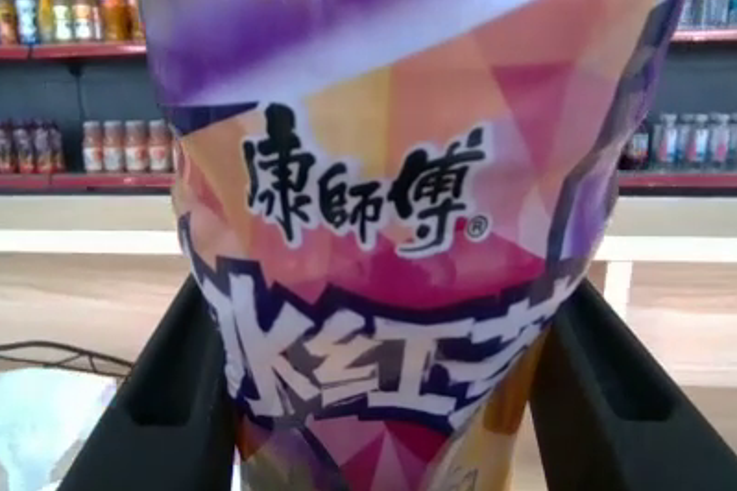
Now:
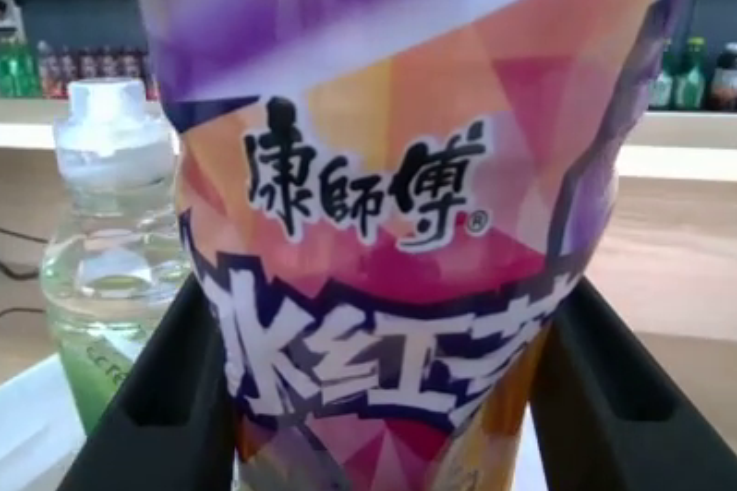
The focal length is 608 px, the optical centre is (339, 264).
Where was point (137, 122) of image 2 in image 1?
out of view
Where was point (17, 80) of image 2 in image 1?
out of view
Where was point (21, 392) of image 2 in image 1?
out of view
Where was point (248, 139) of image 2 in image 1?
on the gripper
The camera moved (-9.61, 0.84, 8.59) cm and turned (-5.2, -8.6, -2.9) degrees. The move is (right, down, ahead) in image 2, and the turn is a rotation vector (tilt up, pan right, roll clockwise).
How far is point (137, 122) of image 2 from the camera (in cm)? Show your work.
In image 1: out of view, so can't triangulate
Estimated depth ≈ 19.3 cm
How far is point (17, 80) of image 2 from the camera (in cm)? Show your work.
In image 1: out of view, so can't triangulate
Estimated depth ≈ 178.4 cm
